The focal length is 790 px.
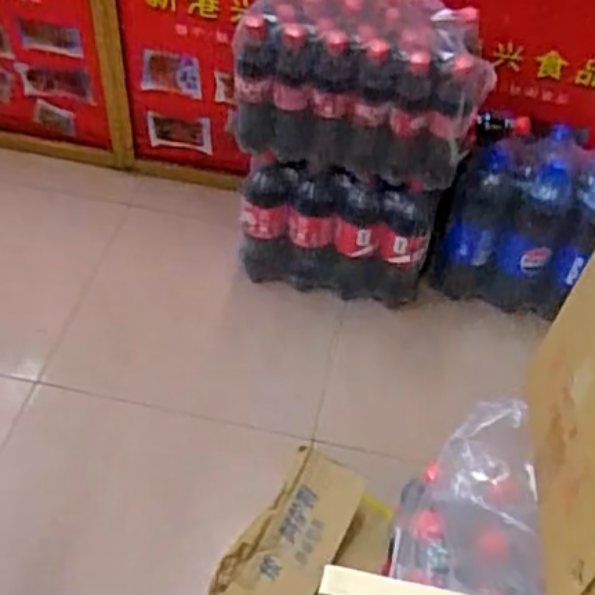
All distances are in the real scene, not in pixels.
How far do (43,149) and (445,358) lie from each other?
0.91 meters

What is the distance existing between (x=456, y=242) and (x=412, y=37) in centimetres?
37.8

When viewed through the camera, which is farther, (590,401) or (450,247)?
(450,247)

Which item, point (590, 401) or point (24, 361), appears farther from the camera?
point (24, 361)

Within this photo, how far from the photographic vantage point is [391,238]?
1.38m

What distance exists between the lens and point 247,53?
3.911 ft

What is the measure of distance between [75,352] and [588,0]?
1.01 m

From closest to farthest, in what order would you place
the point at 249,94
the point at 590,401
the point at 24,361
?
the point at 590,401 → the point at 249,94 → the point at 24,361

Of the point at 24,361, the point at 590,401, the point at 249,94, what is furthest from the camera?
the point at 24,361

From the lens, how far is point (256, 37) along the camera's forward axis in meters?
1.17

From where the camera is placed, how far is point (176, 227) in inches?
64.08

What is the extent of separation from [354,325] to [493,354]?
0.854 ft

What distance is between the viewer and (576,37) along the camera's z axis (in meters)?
1.31

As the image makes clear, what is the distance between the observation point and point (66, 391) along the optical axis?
4.390ft

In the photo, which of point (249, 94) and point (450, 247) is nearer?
point (249, 94)

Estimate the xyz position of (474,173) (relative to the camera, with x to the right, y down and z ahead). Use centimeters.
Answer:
(29.8, -20.5, 135.4)

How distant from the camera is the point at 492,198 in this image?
1379mm

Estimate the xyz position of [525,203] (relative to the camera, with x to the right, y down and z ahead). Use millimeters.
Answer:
(393, -158, 1375)

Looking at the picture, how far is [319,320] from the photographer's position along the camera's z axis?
146.6 centimetres

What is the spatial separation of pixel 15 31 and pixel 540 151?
3.104 ft

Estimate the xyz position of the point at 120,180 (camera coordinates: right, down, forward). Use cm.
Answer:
(-35.5, -23.1, 165.1)

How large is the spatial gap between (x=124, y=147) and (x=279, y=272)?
0.43 meters

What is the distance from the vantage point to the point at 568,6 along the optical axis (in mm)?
1279
